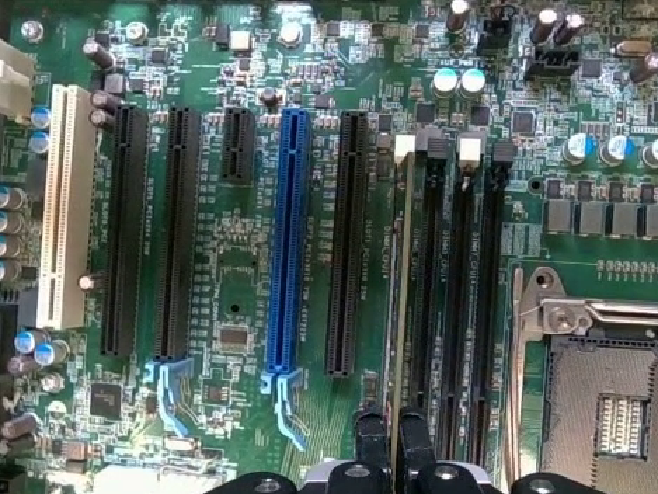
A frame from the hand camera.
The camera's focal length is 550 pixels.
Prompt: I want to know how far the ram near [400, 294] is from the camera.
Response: Roughly 18.5 centimetres.

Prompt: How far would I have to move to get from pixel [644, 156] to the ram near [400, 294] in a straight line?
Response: Roughly 9.4 centimetres.

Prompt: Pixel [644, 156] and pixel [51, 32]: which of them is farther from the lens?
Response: Pixel [51, 32].

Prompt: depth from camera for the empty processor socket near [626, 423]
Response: Roughly 17.8 centimetres.

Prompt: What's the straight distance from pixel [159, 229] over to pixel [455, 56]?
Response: Roughly 12.3 centimetres.

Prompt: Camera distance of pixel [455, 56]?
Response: Roughly 19.5 centimetres.

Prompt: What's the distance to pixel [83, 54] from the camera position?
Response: Roughly 20.2 centimetres.

